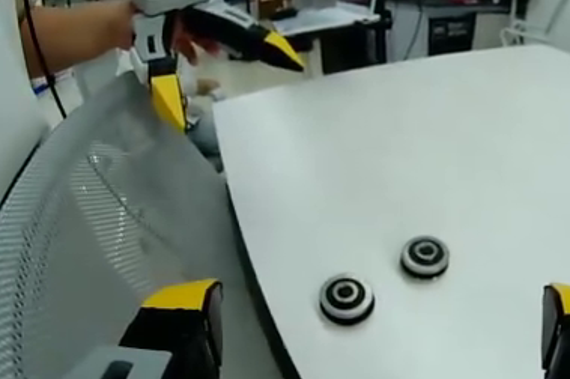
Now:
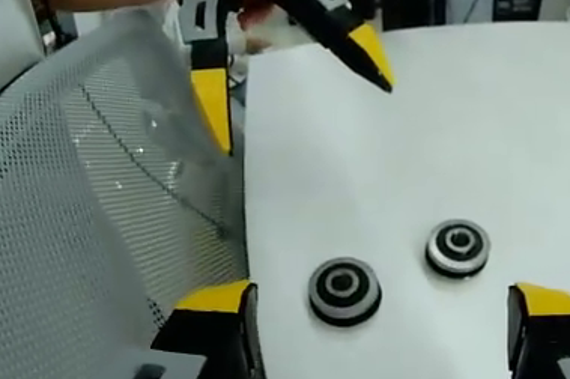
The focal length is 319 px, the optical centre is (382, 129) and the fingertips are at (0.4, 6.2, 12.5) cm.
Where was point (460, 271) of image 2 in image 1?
[429, 273]
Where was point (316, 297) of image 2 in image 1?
[326, 303]
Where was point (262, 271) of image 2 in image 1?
[271, 285]
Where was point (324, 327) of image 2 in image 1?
[332, 326]
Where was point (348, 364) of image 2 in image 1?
[357, 356]
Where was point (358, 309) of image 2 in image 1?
[359, 311]
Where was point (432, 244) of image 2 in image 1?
[405, 255]
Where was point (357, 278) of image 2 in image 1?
[356, 288]
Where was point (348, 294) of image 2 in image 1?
[350, 299]
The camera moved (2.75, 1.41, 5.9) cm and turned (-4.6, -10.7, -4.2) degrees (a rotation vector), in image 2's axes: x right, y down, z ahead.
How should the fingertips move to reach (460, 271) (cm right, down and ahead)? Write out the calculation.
Match in image 1: (429, 273)
Lens distortion: too large to triangulate
Estimated depth ≈ 17.9 cm
Right of the camera ≈ 4.8 cm
Down from the camera ≈ 8.8 cm
From the fingertips = (right, down, depth) - fingertips = (4.8, 8.8, 17.9) - (0.4, 6.2, 12.5) = (4.4, 2.6, 5.4) cm
Would closing now pinch that exact spot? no
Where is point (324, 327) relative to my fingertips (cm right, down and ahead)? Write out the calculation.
Match in image 1: (332, 326)
Lens distortion: large, but it mostly cancels out here
Without the rotation = (332, 326) rotated by (4.6, 10.7, 4.2) degrees = (380, 288)
Disparity in x = 380 - 324 = 56 px
Pixels from centre = 380 - 382 = -2 px
Depth = (focal length * move right - pixels from centre * move ahead) / disparity = (319 * 2.75 - (-2) * 5.9) / 56 = (877.25 - (-11.8)) / 56 = 889.05 / 56 = 15.9 cm
Right of the camera ≈ -3.4 cm
Down from the camera ≈ 11.6 cm
From the fingertips = (right, down, depth) - fingertips = (-3.4, 11.6, 15.9) - (0.4, 6.2, 12.5) = (-3.8, 5.4, 3.4) cm
Would closing now pinch that exact spot? no
